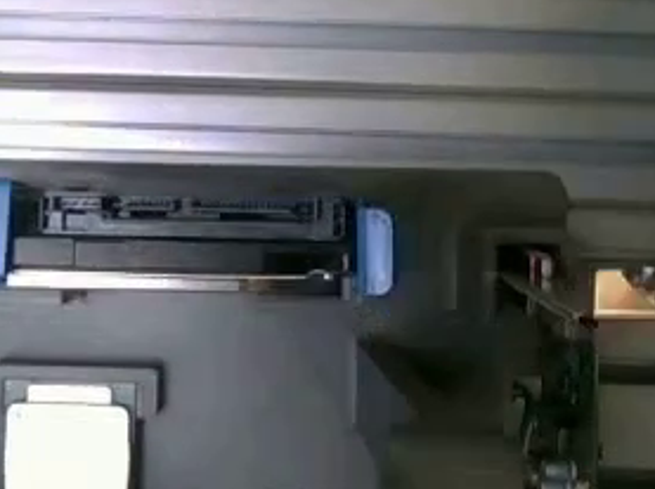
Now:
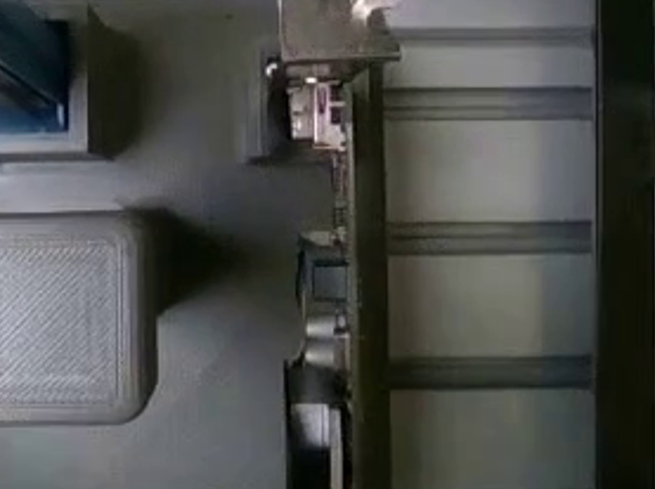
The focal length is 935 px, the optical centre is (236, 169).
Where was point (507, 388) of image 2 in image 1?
out of view
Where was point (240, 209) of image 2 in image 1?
[447, 343]
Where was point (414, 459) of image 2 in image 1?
out of view
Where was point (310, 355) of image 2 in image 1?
out of view
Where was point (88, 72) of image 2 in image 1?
hidden
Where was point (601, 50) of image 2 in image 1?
out of view
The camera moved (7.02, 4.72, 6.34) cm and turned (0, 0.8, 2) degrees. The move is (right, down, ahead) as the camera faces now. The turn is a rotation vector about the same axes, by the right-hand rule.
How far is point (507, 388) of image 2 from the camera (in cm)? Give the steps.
Same point in image 1: out of view, so can't triangulate
Estimated depth ~ 26.4 cm
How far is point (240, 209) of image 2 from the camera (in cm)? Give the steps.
Same point in image 1: (447, 343)
Lens distortion: small
Corrected for the turn = (447, 343) rotated by (0, -0.8, -2) degrees = (439, 335)
Shift in x = 439 - 240 = 199 px
Pixels from centre = 439 - 236 = 203 px
Depth = (focal length * move right - pixels from centre * move ahead) / shift = (935 * 7.02 - 203 * 6.34) / 199 = (6563.7 - 1287.02) / 199 = 5276.68 / 199 = 26.5 cm
